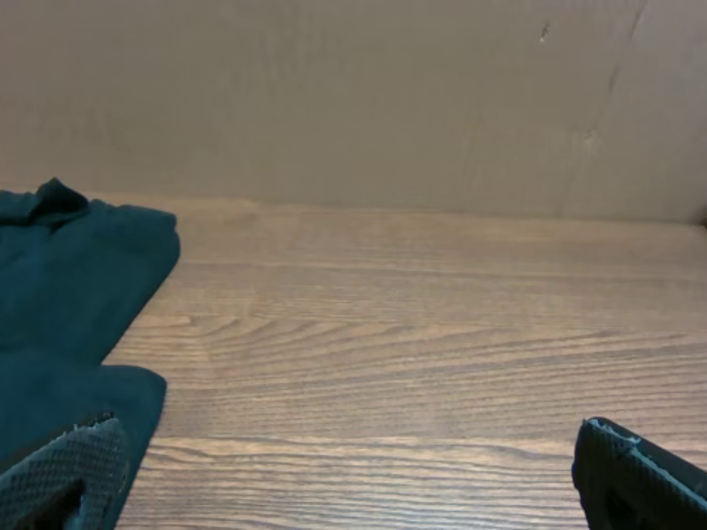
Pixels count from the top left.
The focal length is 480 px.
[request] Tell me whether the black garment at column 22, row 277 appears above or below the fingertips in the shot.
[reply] Above.
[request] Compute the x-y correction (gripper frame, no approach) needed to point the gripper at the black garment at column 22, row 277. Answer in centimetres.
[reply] 28 centimetres to the left, 11 centimetres down.
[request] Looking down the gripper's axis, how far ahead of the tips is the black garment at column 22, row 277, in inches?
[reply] Approx. 11 inches.
